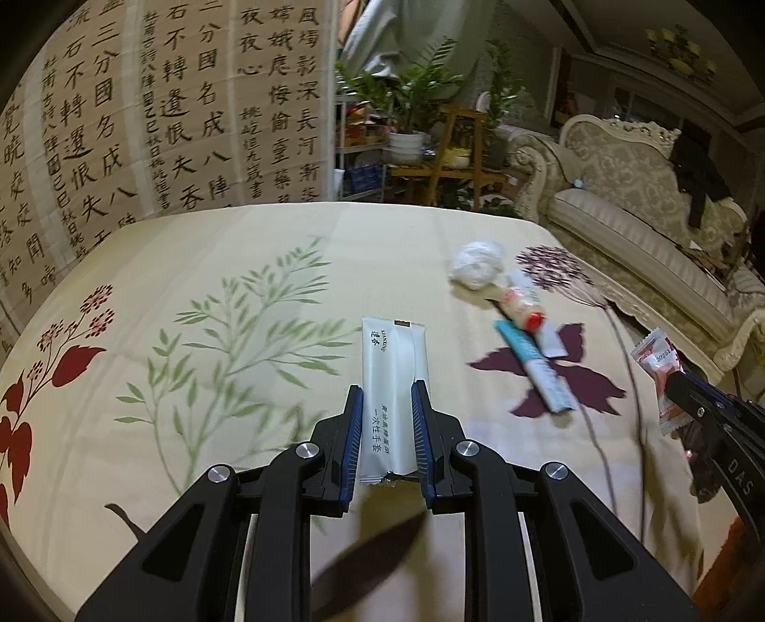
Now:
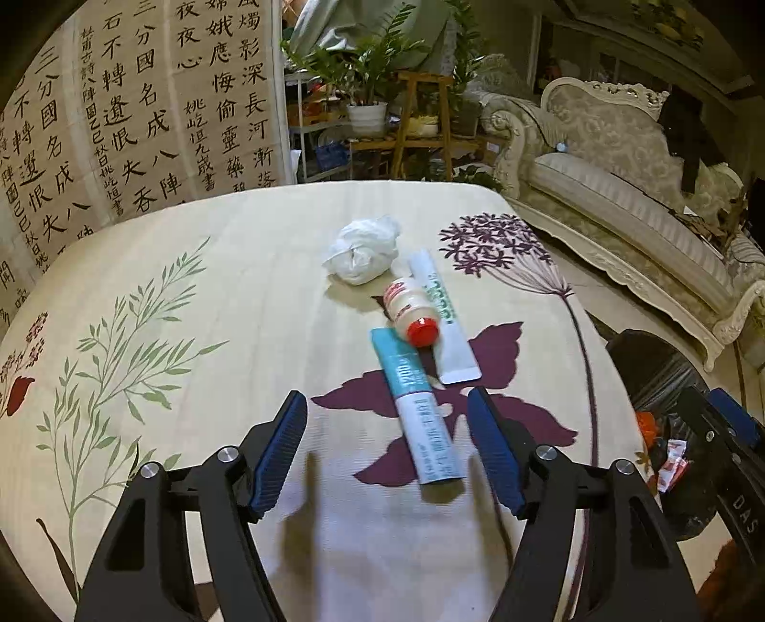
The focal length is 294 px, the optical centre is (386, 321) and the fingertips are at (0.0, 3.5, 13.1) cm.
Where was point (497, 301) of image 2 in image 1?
[565, 309]
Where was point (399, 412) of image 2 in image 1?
[527, 372]
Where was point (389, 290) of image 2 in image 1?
[508, 294]
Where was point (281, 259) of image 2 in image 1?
[404, 264]
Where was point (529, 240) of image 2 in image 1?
[576, 268]
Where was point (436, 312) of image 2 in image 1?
[540, 310]
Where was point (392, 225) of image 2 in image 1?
[499, 247]
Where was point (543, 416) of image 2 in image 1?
[604, 380]
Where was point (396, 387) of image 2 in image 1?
[523, 357]
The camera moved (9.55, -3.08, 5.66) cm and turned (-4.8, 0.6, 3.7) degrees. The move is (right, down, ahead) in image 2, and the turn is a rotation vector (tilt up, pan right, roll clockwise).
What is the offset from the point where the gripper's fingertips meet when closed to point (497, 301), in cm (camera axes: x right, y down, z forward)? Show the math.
Same point in image 1: (565, 309)
Lens distortion: too large to triangulate
Depth by eye ≈ 19.4 cm
Right of the camera ≈ 7.7 cm
Down from the camera ≈ -1.4 cm
From the fingertips = (right, down, depth) − fingertips = (7.7, -1.4, 19.4) − (0.0, 3.5, 13.1) = (7.7, -4.9, 6.3) cm
Between the fingers? no
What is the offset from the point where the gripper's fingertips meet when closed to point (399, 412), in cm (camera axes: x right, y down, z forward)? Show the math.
Same point in image 1: (527, 372)
Lens distortion: too large to triangulate
Depth by eye ≈ 13.8 cm
Right of the camera = (x − centre x) × depth ÷ focal length = (399 − 386) × 13.8 ÷ 294 = 0.6 cm
Down from the camera = (y − centre y) × depth ÷ focal length = (412 − 321) × 13.8 ÷ 294 = 4.3 cm
From the fingertips = (right, down, depth) − fingertips = (0.6, 4.3, 13.8) − (0.0, 3.5, 13.1) = (0.6, 0.8, 0.7) cm
Between the fingers? maybe
